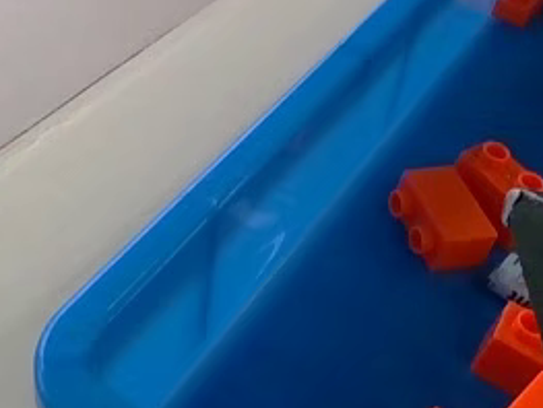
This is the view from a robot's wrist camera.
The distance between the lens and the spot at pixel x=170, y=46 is 12.4 inches.
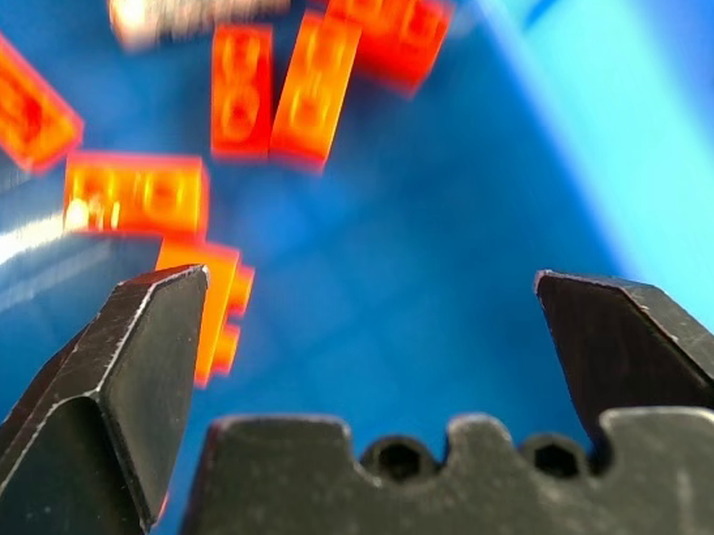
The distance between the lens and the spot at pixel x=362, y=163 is 6.1 inches.
